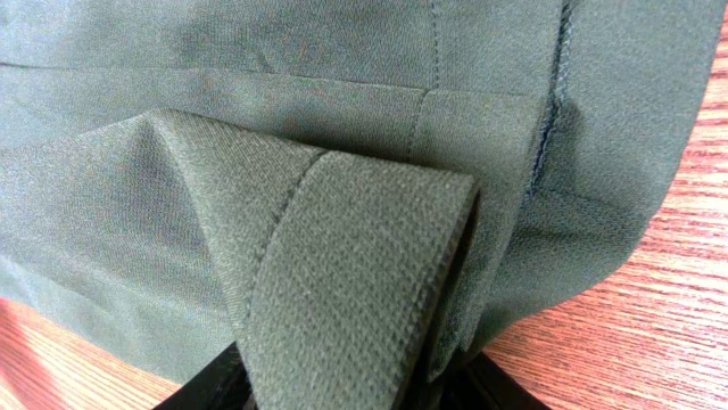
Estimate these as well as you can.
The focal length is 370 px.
Q1. Which way to the dark green garment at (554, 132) from the tool tip, left or right? Tell me briefly.
A1. Right for the dark green garment.

Q2. How far off is the dark green garment from whoever took this picture, in m? No need to be exact. Tell me briefly.
A2. 0.07 metres from the camera.

